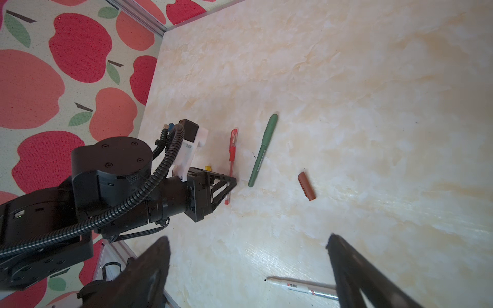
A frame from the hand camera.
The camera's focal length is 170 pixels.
In the direction the fingers point, how far is the white-barrelled pen at 319,291 ahead of the jaws? Round it. Write numbers in words.
Answer: Seven centimetres.
What's the planar correction from the current tool axis to the white-barrelled pen at 319,291? Round it. Write numbers in words.
Answer: Ten centimetres to the right and nineteen centimetres down.
